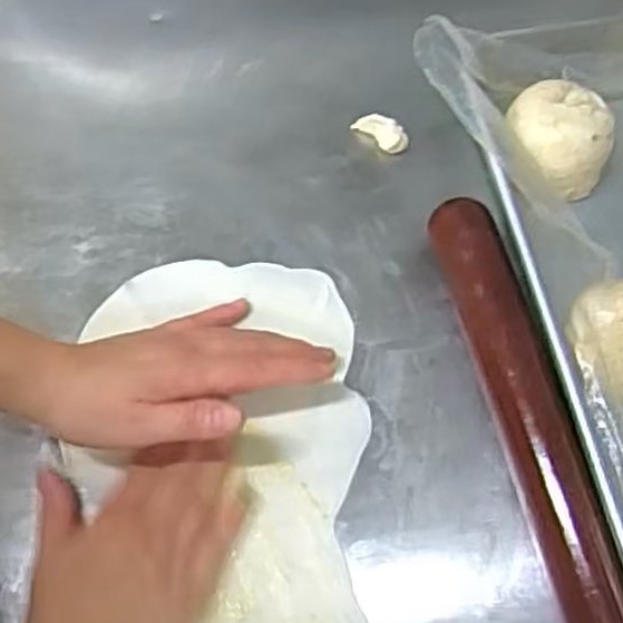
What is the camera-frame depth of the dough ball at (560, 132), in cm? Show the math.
Opposite edges: (521, 91), (594, 189)
Physical span across the line of sight ≈ 7.8 cm
Span in the image = √((594 - 521)² + (189 - 91)²) = 122 px
Focal length ≈ 810 px
Distance from the camera = focal length × physical span / span in the image = 810 × 7.8 / 122 = 51.8 cm
